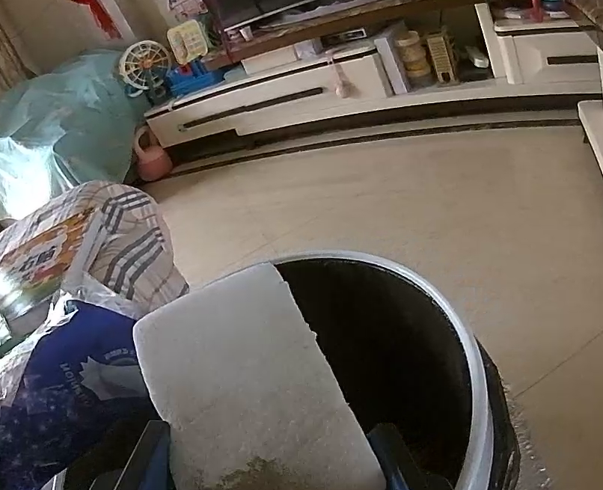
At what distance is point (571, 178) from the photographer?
1030 mm

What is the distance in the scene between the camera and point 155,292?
0.431 meters

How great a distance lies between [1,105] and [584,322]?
2.666 meters

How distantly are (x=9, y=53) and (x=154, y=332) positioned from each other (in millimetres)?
3083

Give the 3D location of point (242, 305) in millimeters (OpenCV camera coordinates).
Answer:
(-16, 17, 128)

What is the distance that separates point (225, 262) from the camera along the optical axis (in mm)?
1328

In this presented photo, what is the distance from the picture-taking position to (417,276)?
7.44 inches

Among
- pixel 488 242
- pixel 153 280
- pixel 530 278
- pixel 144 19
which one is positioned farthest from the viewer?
pixel 144 19

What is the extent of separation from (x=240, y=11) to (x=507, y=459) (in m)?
1.848

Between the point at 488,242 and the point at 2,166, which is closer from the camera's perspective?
the point at 488,242

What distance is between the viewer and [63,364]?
13.9 cm

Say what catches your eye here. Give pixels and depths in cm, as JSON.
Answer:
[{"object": "white foam block", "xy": [251, 391], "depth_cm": 10.9}, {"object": "bin", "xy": [476, 369], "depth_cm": 14.1}]

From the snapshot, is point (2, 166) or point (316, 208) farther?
point (2, 166)

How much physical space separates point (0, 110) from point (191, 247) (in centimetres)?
153.0

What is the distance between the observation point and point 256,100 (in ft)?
5.691

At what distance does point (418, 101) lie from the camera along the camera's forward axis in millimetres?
1483

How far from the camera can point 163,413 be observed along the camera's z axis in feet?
0.361

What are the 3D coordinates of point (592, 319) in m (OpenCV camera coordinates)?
(0.519, 0.110, 0.694)
